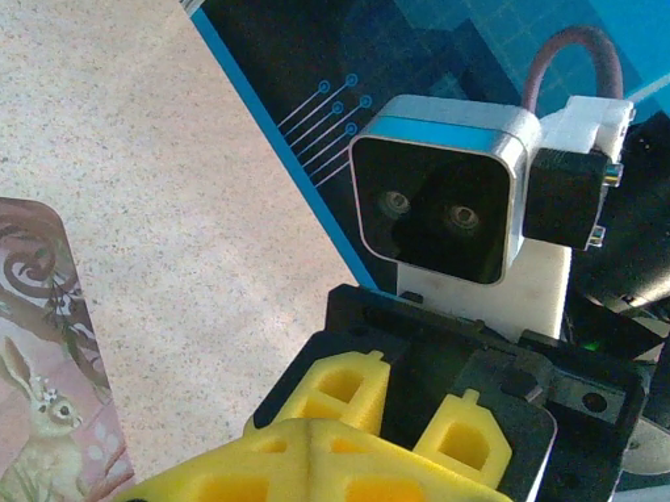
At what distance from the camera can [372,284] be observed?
2.525ft

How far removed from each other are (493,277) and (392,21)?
63.6cm

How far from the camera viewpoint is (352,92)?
0.73 meters

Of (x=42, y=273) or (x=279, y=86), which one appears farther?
(x=279, y=86)

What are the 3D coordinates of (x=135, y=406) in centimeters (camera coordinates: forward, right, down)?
(35.6, -14.3, 11.2)

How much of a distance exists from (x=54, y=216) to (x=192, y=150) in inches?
11.95

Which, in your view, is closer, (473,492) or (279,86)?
(473,492)

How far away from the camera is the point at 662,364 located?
21.3 cm

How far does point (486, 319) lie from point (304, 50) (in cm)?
67.1

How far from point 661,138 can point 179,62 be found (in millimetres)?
592

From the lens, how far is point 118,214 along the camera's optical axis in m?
0.44

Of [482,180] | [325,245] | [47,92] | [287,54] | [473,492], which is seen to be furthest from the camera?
[287,54]

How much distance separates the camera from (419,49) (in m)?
0.69

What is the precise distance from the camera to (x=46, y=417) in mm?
223

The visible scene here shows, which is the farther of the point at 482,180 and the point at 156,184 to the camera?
the point at 156,184

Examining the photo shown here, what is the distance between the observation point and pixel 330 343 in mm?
150

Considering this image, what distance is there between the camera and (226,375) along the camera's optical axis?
440 mm

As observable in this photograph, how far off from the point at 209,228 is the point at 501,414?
43.9 centimetres

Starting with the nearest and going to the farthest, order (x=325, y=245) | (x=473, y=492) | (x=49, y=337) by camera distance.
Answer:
(x=473, y=492) < (x=49, y=337) < (x=325, y=245)

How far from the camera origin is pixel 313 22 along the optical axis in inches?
29.00

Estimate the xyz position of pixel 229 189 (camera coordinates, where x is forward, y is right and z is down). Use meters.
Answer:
(0.588, -0.123, -0.071)

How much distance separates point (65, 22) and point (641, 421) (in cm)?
58.4

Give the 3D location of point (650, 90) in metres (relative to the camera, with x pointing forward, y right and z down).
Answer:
(0.592, 0.352, -0.180)
